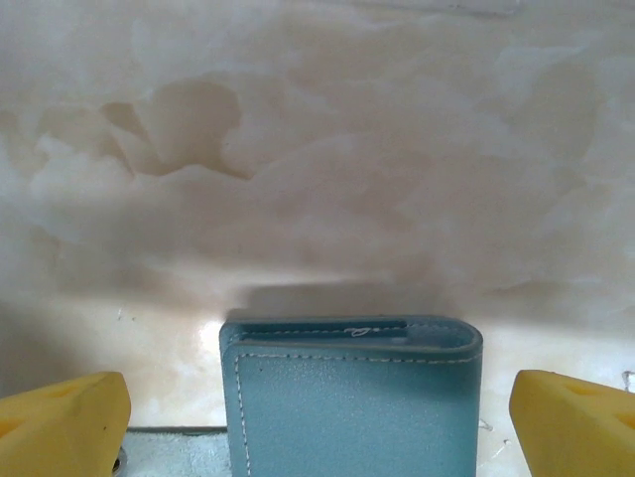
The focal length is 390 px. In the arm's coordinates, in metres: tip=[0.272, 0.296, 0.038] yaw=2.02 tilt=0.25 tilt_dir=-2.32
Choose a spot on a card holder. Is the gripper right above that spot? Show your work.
Card holder: at (347, 398)
Where the gripper would land: (323, 369)
Offset right in the image ≈ 0.007 m
Offset up in the image ≈ -0.008 m
Image right, in the arm's axes = (cos(yaw), sin(yaw)) = (cos(2.02), sin(2.02)) = (-0.434, 0.901)
Image up, in the arm's axes = (-sin(yaw), cos(yaw)) = (-0.901, -0.434)
Move = offset right × image right + offset up × image up = 0.007 × (-0.434, 0.901) + (-0.008) × (-0.901, -0.434) = (0.004, 0.010) m
New position = tip + move = (0.272, 0.296) + (0.004, 0.010) = (0.276, 0.306) m
Length of the move = √(0.004² + 0.010²) = 0.011 m
Lined up (within 0.02 m)? 0.011 < 0.02, so yes
